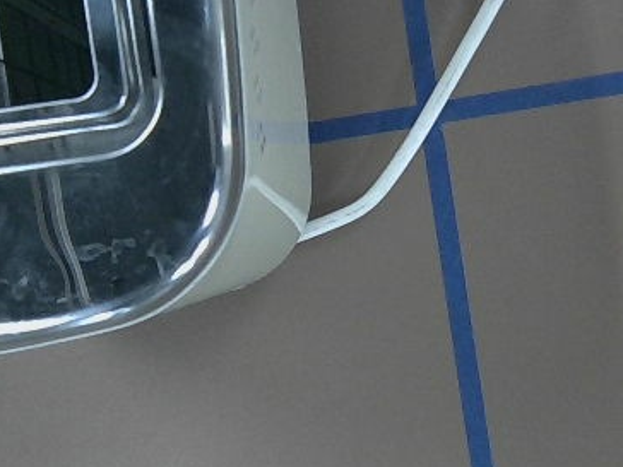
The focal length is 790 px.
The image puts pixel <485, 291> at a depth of 0.364 metres.
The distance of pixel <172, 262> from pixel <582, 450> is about 0.249 metres.
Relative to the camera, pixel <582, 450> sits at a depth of 0.358 metres.
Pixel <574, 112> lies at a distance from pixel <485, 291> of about 0.091 metres.
